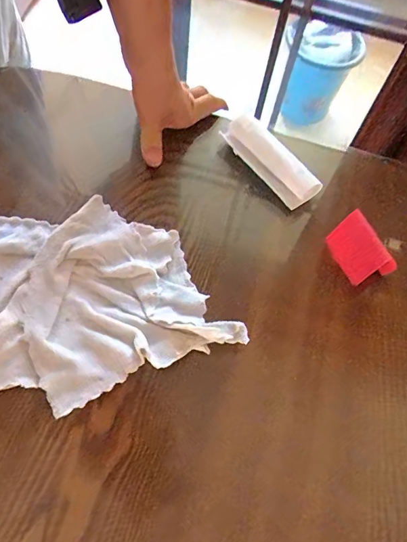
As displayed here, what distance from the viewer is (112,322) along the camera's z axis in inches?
14.29

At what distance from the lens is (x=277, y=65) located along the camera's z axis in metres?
1.140

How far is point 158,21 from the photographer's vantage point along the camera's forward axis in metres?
0.402

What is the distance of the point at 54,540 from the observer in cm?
29.7

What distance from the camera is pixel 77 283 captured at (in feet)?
1.260

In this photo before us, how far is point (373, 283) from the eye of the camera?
0.453 metres

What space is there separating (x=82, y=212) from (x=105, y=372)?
0.168 meters

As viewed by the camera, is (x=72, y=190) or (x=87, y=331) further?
(x=72, y=190)

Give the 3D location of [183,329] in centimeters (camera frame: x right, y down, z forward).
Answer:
(-1.7, 5.1, 35.5)

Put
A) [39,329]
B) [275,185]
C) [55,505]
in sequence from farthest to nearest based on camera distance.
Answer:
[275,185] > [39,329] > [55,505]

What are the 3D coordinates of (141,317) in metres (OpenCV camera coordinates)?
(-0.056, 0.042, 0.366)

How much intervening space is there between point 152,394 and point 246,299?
13.78 inches

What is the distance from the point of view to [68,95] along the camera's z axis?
0.562 meters

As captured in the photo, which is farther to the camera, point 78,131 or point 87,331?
point 78,131

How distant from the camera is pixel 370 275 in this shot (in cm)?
44.9

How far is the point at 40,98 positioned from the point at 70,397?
41.9 cm

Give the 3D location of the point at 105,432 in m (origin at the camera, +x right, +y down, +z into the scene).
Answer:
(-0.083, 0.137, 0.336)

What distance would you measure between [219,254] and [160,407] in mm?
383

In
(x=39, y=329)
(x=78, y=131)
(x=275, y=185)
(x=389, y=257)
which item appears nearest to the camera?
(x=39, y=329)

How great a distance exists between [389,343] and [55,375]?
1.214ft

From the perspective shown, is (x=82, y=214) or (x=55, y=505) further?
(x=82, y=214)

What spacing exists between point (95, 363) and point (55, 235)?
5.32 inches

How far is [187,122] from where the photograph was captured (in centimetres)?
46.5
